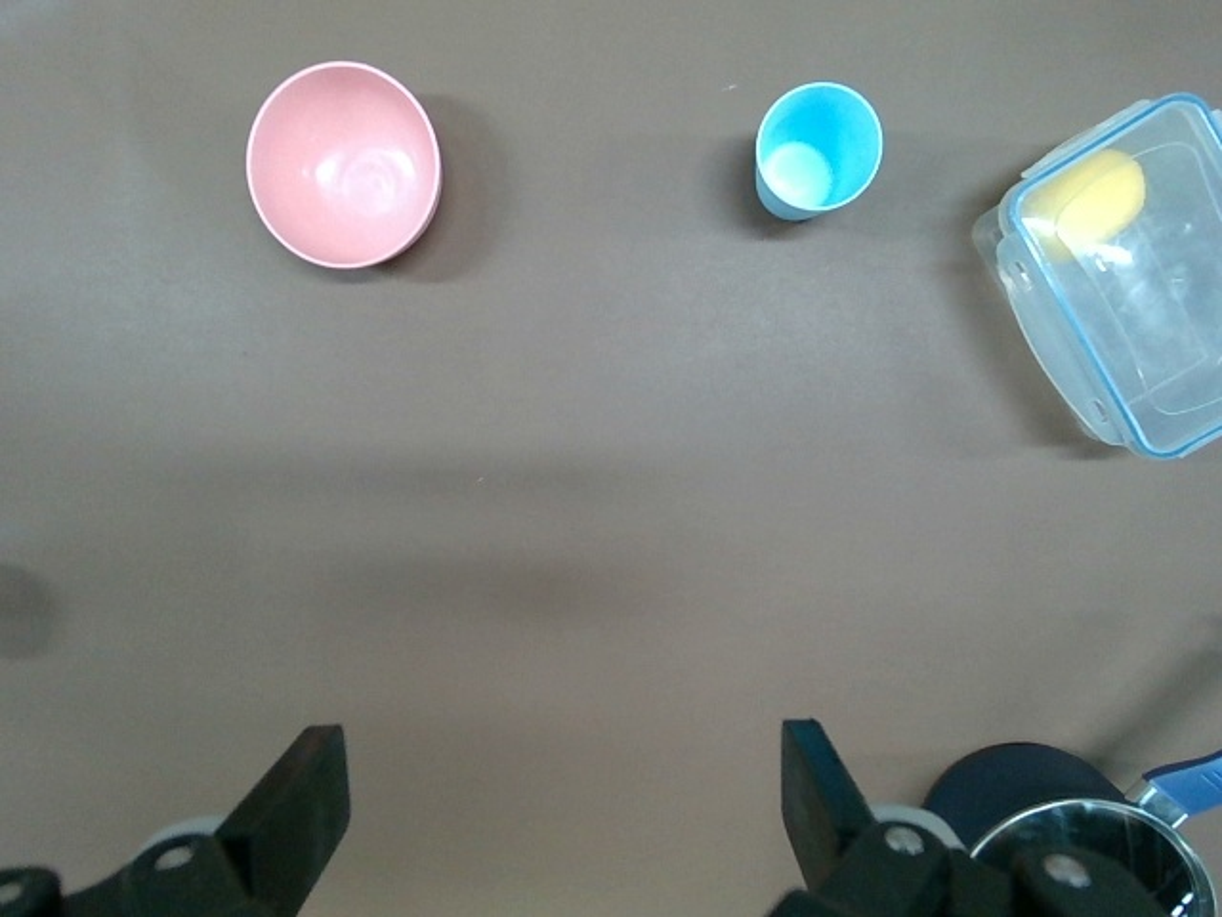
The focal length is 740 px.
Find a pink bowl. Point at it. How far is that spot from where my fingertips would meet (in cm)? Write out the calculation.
Where the fingertips would meet: at (567, 730), depth ≈ 16.4 cm
Pink bowl: at (340, 151), depth ≈ 53.2 cm
Forward = object depth - fingertip depth = 53.2 - 16.4 = 36.8 cm
Right of the fingertips ≈ -18.8 cm
Down from the fingertips ≈ -28.4 cm
Straight-line distance = √(forward² + right² + down²) = √(36.8² + (-18.8)² + (-28.4)²) = 50.1 cm
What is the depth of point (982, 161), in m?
0.519
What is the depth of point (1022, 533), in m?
0.550
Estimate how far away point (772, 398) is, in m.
0.549
